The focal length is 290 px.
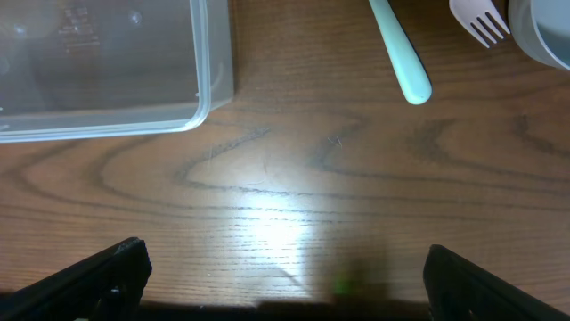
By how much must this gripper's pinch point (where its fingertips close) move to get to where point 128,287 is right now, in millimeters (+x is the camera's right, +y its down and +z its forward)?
(-45, 3, -10)

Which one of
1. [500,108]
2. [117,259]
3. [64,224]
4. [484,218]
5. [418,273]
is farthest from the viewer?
[64,224]

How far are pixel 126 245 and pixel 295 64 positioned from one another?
0.205 metres

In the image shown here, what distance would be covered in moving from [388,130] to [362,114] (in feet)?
0.091

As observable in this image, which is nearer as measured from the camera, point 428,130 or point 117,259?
point 117,259

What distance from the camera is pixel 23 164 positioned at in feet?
1.020

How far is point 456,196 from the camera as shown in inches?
10.27

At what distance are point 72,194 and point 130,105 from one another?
0.127m

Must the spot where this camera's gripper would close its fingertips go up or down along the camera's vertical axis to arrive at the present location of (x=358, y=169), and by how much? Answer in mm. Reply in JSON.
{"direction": "up", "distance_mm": 25}

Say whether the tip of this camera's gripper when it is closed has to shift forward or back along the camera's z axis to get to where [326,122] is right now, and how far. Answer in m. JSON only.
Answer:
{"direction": "forward", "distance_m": 0.165}

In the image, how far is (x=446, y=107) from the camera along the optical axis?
24.3 cm

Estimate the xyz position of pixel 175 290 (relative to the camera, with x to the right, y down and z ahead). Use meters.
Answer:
(-0.123, 0.149, 0.328)

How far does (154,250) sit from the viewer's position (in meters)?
0.317

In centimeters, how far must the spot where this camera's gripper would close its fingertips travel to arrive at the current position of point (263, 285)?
24.0

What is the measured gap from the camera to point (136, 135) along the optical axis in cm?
28.6

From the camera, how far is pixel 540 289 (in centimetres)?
27.2

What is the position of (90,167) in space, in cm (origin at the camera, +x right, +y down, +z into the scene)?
(-20.2, 0.8, 30.1)

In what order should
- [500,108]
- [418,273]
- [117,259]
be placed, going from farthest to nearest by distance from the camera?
[418,273], [500,108], [117,259]

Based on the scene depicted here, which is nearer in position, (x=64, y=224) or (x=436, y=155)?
(x=436, y=155)

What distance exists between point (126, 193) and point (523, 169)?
14.88 inches

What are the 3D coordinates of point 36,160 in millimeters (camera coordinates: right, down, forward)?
(-265, 1, 307)

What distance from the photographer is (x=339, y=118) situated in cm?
25.7

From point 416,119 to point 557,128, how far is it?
11.2 centimetres

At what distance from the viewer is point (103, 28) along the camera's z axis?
26.3 cm

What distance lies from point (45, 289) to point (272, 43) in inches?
9.03

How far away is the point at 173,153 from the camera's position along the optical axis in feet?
0.937
